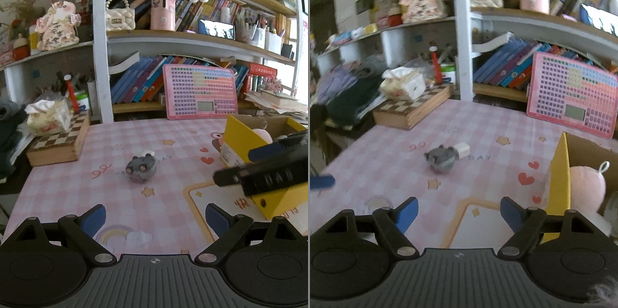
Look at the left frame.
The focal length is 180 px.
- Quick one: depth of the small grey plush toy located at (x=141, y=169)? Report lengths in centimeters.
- 33.1 cm
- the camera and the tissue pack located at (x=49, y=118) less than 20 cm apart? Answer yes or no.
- no
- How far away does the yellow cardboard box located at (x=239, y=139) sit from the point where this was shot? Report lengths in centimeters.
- 34.4 cm
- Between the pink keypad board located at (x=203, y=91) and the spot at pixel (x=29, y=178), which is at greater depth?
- the pink keypad board located at (x=203, y=91)
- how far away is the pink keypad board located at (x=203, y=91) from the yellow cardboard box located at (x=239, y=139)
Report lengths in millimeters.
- 374 mm
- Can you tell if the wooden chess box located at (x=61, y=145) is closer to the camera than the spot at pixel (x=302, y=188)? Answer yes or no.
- no
